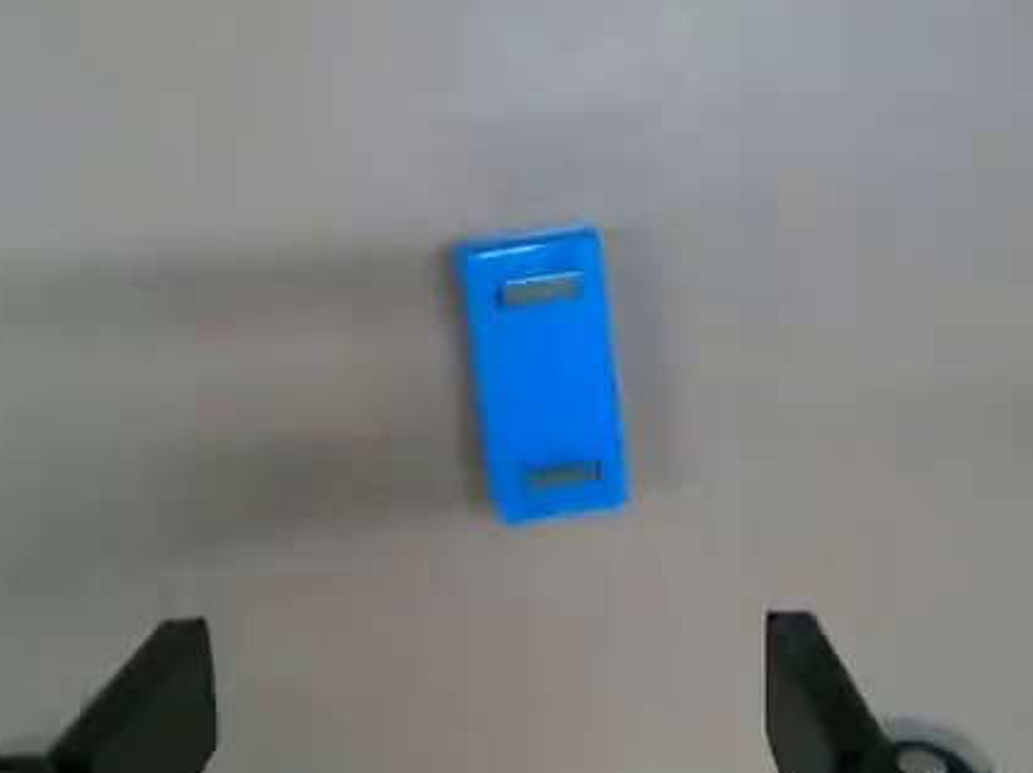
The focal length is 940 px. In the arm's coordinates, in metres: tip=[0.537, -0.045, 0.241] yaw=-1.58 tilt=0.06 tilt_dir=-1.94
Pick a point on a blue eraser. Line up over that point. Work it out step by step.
Blue eraser: at (544, 374)
Spot straight below the gripper: (500, 359)
Gap right in the image ≈ 0.017 m
Gap up in the image ≈ -0.006 m
Image right, in the arm's axes = (cos(yaw), sin(yaw)) = (cos(-1.58), sin(-1.58)) = (-0.009, -1.000)
Image up, in the arm's axes = (-sin(yaw), cos(yaw)) = (1.000, -0.009)
Move = gap right × image right + gap up × image up = 0.017 × (-0.009, -1.000) + (-0.006) × (1.000, -0.009) = (-0.006, -0.017) m
New position = tip + move = (0.537, -0.045) + (-0.006, -0.017) = (0.531, -0.062) m
Distance to move = √((-0.006)² + (-0.017)²) = 0.018 m
Already lined up (within 0.02 m)? 0.018 < 0.02, so yes
